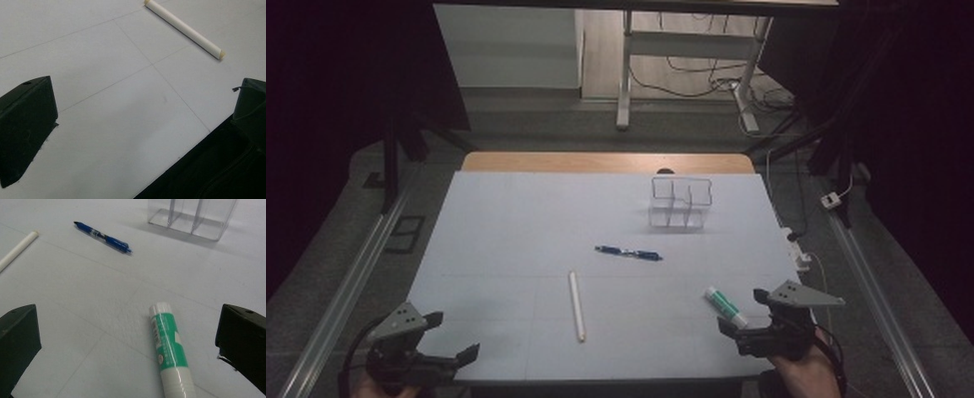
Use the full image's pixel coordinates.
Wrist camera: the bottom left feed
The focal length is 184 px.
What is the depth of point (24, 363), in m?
0.08
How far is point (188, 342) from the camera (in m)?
0.20
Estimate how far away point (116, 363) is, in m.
0.20
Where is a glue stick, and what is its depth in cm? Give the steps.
Location: (171, 354)
Opposite edges: (157, 356), (183, 350)
Apparent size = √((183 − 157)² + (356 − 350)²) = 27 px
Real size ≈ 2.5 cm
Distance = focal length × real size ÷ apparent size = 184 × 2.5 ÷ 27 = 17.0 cm
